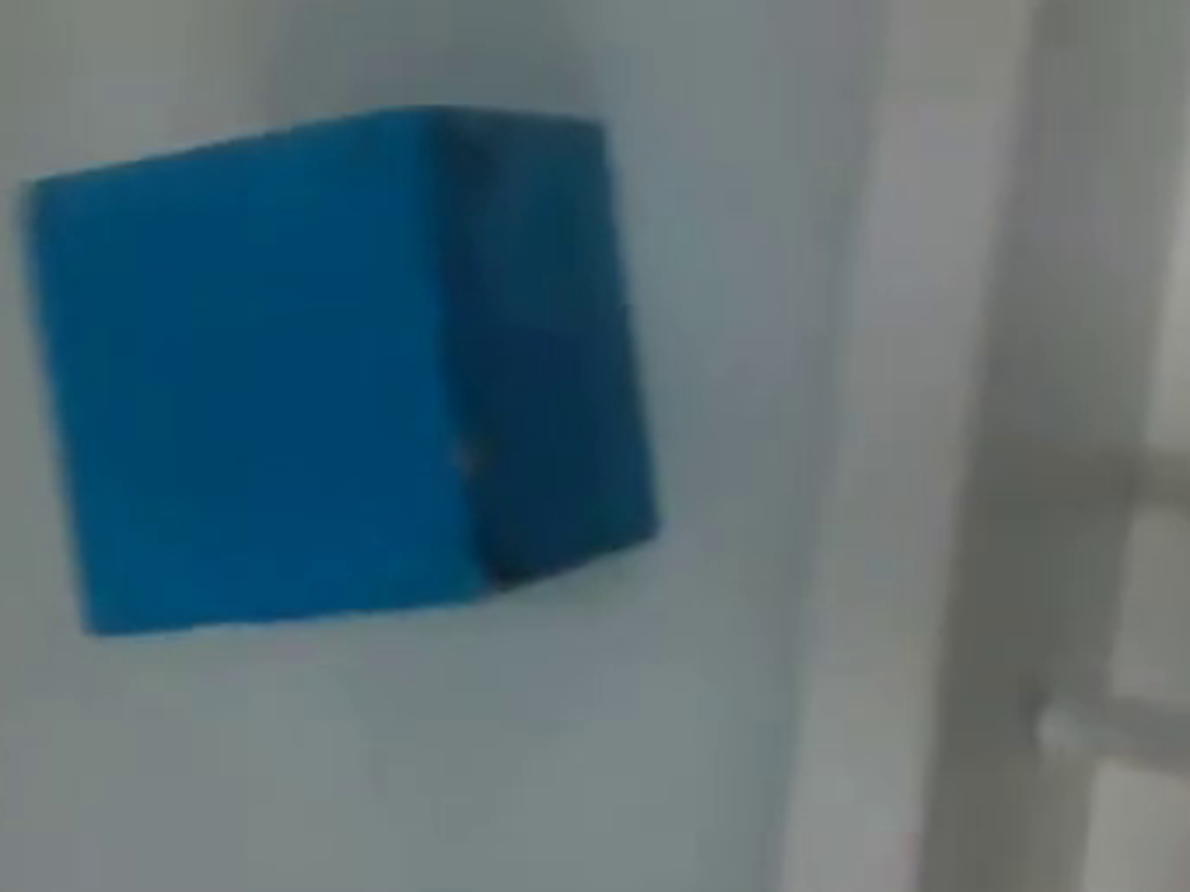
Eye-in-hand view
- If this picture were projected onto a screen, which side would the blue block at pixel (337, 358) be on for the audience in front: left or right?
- Left.
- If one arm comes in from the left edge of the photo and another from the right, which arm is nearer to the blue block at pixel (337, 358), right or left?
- Left.
